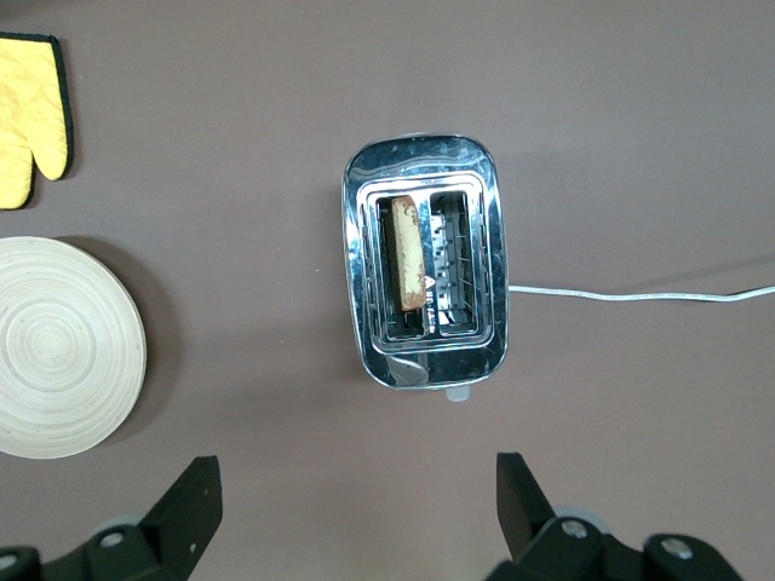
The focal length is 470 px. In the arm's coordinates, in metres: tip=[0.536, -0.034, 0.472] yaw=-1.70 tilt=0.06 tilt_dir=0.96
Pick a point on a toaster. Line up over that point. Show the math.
Toaster: at (428, 260)
Spot straight below the gripper: (391, 324)
Gap right in the image ≈ 0.036 m
Gap up in the image ≈ 0.063 m
Image right, in the arm's axes = (cos(yaw), sin(yaw)) = (cos(-1.70), sin(-1.70)) = (-0.129, -0.992)
Image up, in the arm's axes = (-sin(yaw), cos(yaw)) = (0.992, -0.129)
Move = gap right * image right + gap up * image up = 0.036 * (-0.129, -0.992) + 0.063 * (0.992, -0.129) = (0.058, -0.044) m
New position = tip + move = (0.536, -0.034) + (0.058, -0.044) = (0.594, -0.078) m
Length of the move = sqrt(0.058^2 + (-0.044)^2) = 0.073 m
Lined up before moving (within 0.02 m)? 0.073 >= 0.02, so no
